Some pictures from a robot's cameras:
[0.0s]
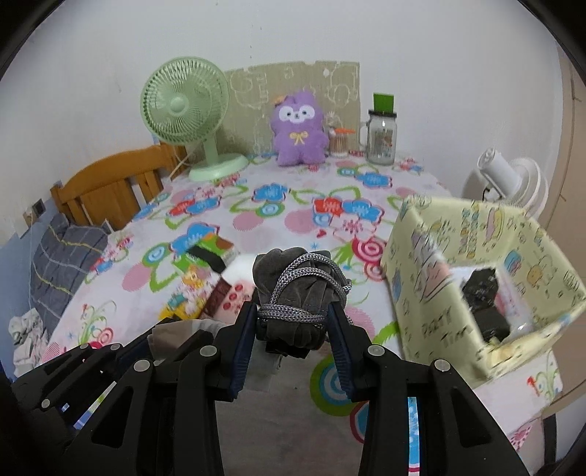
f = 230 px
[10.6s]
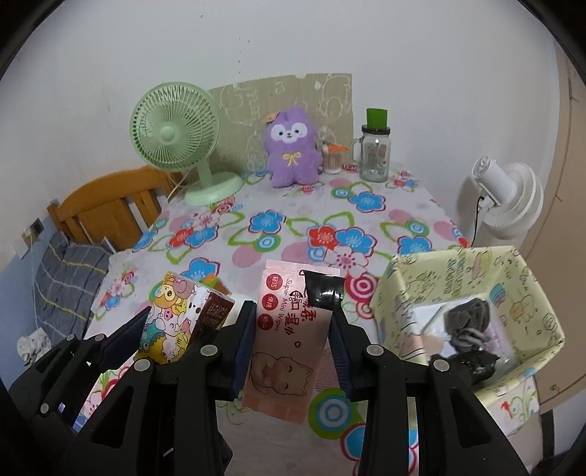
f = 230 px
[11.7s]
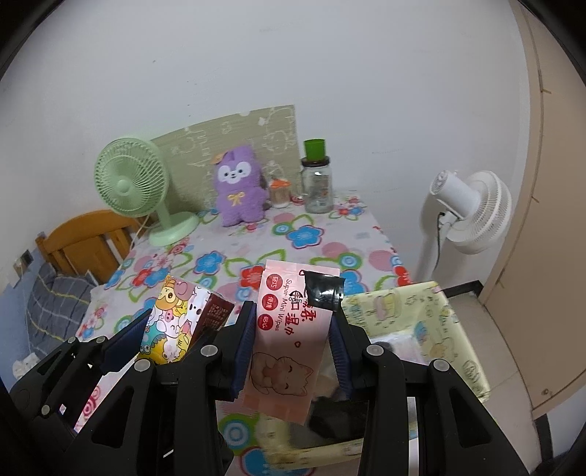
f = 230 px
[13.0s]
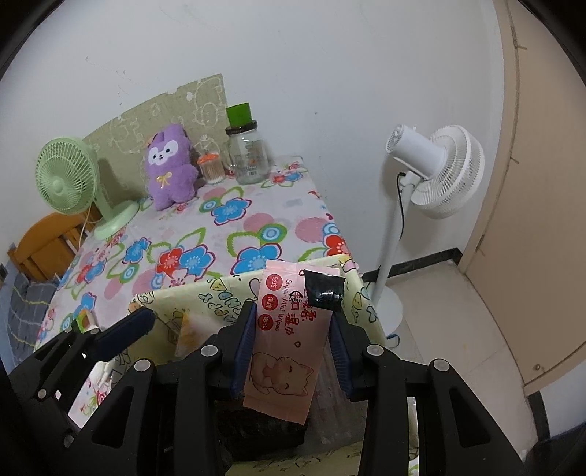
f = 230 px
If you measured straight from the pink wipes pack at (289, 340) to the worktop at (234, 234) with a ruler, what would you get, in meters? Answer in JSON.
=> {"value_m": 0.290}
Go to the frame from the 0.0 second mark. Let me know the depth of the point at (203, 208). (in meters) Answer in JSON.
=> {"value_m": 0.408}
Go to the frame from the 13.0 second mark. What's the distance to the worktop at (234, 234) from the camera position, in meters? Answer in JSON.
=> {"value_m": 0.372}
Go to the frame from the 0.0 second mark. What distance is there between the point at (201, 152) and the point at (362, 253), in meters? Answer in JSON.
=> {"value_m": 0.632}
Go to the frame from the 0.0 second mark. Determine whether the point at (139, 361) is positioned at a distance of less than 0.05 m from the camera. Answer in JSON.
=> {"value": false}
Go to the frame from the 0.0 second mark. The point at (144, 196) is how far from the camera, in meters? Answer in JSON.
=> {"value_m": 0.725}
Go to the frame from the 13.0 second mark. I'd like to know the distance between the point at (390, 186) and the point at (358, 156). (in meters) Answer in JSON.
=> {"value_m": 0.180}
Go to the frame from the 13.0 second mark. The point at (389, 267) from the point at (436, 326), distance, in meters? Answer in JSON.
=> {"value_m": 0.450}
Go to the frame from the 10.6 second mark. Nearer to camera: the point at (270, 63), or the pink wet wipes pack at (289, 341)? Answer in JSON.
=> {"value": "pink wet wipes pack at (289, 341)"}
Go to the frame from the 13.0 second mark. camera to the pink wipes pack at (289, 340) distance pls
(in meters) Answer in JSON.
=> {"value_m": 0.107}
